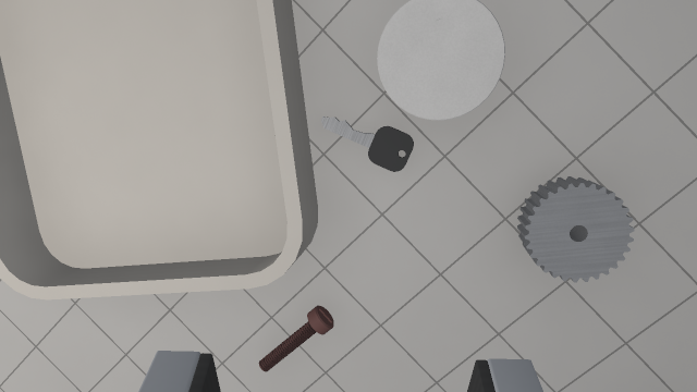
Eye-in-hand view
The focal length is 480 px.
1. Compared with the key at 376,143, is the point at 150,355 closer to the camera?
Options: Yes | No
No
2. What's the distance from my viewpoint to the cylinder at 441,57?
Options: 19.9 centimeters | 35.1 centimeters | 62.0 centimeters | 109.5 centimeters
19.9 centimeters
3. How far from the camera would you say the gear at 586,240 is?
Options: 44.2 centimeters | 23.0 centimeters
23.0 centimeters
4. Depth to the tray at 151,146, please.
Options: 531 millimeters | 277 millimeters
277 millimeters
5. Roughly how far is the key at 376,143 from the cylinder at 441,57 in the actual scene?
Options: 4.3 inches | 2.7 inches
2.7 inches
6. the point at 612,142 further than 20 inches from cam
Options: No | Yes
No
